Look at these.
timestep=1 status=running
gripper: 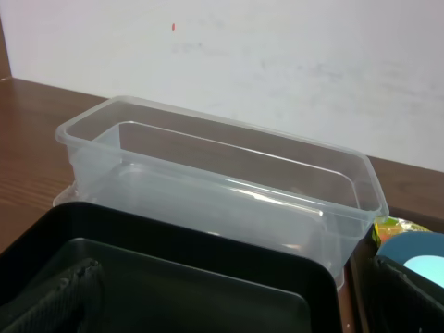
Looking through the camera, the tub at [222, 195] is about 10.8 inches away.
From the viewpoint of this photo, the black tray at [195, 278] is 11.3 inches away.
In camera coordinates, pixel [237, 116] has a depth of 24.1 inches.
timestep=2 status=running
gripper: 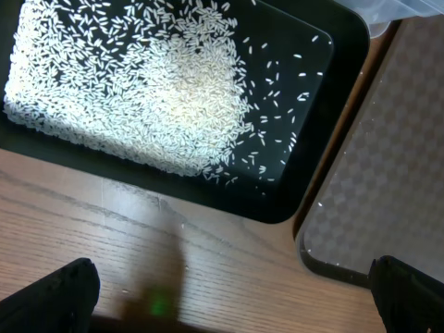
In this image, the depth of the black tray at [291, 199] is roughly 11.3 inches.
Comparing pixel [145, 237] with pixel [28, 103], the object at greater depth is pixel [145, 237].
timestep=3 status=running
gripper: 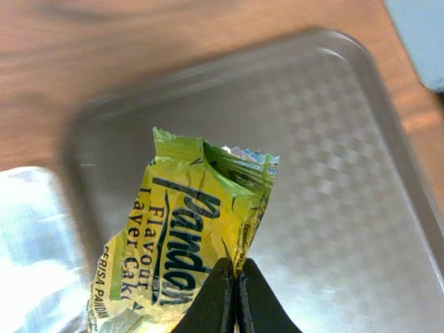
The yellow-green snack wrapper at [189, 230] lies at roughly 4.1 inches from the camera.
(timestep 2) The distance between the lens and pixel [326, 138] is 10.6 inches.
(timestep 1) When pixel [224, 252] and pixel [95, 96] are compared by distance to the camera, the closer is pixel [224, 252].
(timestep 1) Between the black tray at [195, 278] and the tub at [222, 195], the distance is 3.4 inches.
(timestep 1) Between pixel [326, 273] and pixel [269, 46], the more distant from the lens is pixel [269, 46].
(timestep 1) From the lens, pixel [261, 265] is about 11.3 inches away.
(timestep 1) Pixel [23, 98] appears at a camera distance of 22.9 inches.
